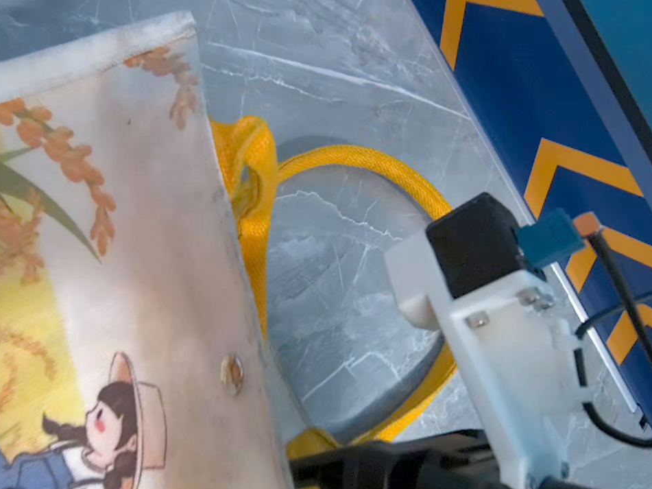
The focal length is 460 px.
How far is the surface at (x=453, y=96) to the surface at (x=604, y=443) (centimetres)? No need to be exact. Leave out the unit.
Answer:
30
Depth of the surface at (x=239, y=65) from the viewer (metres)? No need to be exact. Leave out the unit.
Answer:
0.30
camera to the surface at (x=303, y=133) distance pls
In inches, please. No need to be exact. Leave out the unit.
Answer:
12
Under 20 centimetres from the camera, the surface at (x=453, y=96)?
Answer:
no
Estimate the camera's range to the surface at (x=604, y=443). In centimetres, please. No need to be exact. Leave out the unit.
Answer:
41
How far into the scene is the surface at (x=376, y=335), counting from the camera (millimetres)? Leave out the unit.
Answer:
312
